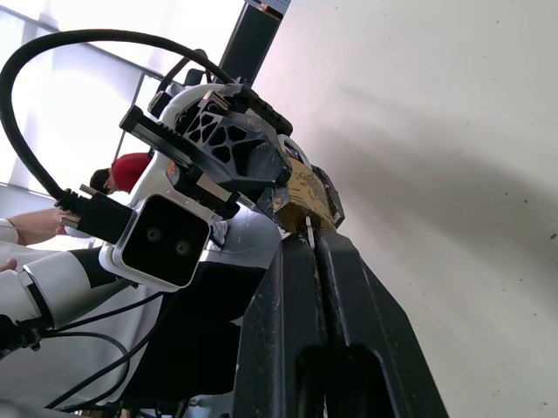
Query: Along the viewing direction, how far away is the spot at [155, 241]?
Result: 17.5 centimeters
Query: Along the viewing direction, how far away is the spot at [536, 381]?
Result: 13.2 centimeters
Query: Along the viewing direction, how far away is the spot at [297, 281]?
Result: 6.8 centimeters
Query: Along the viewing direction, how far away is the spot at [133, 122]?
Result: 14.0 centimeters
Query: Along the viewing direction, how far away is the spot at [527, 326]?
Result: 14.0 centimeters
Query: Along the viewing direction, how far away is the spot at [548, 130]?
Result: 15.3 centimeters
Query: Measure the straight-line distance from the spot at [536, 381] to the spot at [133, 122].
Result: 19.0 centimeters
